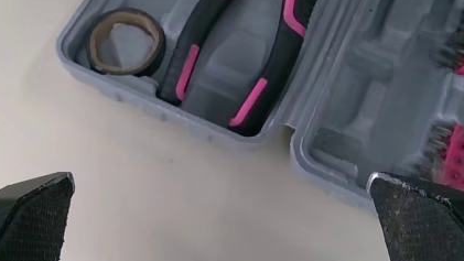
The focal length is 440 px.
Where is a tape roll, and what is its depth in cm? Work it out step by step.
Location: (139, 19)
Opposite edges: (87, 40), (166, 43)
Size in pixels = √((166 - 87)² + (43 - 40)²) = 79 px
Physical size ≈ 4.1 cm
Depth = focal length · physical size / size in pixels = 440 · 4.1 / 79 = 22.8 cm
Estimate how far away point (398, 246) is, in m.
0.09
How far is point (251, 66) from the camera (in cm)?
22.6
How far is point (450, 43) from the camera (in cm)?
23.3
